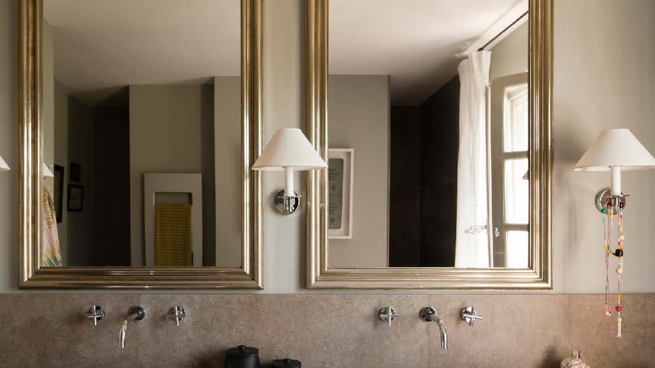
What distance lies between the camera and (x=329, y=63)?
196 centimetres

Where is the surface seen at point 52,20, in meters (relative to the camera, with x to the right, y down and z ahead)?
(-0.96, -0.57, 1.91)

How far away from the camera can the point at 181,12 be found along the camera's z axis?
1.93 meters

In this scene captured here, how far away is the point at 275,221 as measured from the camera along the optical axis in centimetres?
195

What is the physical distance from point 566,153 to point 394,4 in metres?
0.80

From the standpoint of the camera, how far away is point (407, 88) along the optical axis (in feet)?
6.54

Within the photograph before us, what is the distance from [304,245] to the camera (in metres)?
1.95

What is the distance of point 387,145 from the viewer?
1989 millimetres

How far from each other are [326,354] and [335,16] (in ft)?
3.82

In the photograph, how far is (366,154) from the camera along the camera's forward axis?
1974 mm

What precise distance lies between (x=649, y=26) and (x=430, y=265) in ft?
3.72

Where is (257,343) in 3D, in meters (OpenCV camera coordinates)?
(-0.24, 0.55, 1.91)

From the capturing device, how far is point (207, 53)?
6.37 feet

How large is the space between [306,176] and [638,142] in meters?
1.06

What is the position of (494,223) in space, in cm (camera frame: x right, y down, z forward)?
(57, 14, 201)

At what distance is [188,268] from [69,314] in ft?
1.44

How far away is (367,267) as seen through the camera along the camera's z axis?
6.43 ft

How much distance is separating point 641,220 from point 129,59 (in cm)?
187
